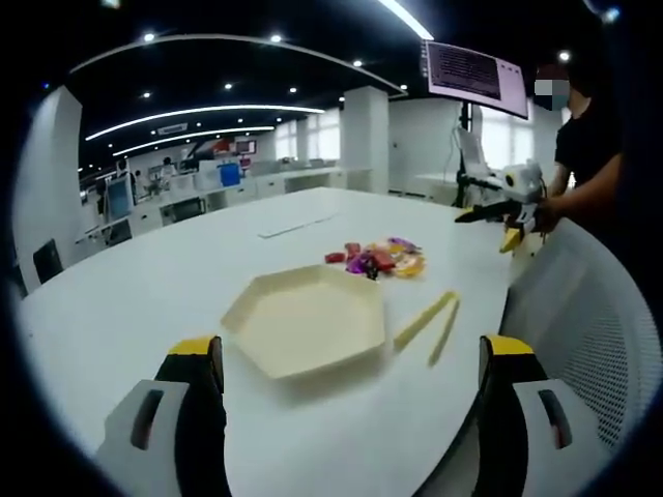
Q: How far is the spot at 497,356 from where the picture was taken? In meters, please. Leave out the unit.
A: 0.073
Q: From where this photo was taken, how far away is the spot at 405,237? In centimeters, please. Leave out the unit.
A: 57.1
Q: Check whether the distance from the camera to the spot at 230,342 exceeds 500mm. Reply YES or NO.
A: NO
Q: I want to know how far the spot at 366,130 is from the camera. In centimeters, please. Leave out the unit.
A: 414.7
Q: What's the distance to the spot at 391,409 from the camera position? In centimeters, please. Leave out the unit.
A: 16.1
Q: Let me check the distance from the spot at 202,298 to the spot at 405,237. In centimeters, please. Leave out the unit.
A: 49.7
